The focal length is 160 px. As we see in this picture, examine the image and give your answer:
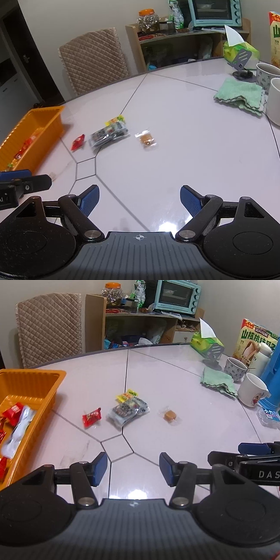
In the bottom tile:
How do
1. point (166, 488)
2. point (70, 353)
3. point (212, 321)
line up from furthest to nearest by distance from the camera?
point (212, 321)
point (70, 353)
point (166, 488)

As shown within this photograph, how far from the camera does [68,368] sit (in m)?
0.429

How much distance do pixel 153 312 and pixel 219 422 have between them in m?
0.994

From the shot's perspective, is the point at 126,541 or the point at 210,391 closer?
the point at 126,541

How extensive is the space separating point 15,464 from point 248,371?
0.771m

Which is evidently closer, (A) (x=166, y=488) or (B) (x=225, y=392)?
(A) (x=166, y=488)

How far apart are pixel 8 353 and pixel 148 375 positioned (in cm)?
120.5

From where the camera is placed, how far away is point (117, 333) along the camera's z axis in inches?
49.01

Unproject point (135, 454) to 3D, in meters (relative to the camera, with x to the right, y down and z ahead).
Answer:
(-0.008, 0.060, 0.279)

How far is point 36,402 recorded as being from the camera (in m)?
0.315

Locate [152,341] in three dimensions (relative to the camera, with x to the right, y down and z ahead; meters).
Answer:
(0.109, -0.648, 1.223)

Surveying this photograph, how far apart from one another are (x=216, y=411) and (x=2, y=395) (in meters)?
0.564

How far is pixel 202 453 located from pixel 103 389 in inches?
10.61

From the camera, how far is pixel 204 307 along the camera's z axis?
41.42 inches

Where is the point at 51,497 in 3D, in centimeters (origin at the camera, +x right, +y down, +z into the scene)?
(-3.8, 3.4, 5.7)

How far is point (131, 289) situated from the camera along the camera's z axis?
99.7cm

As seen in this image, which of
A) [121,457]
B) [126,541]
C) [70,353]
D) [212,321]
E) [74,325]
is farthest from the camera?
[212,321]

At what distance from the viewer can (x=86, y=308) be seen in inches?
37.98

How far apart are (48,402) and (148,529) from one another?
26.0cm

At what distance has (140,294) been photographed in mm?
946

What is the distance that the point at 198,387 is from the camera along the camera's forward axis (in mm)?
454

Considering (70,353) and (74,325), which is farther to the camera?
(70,353)

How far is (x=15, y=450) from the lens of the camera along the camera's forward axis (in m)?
0.218
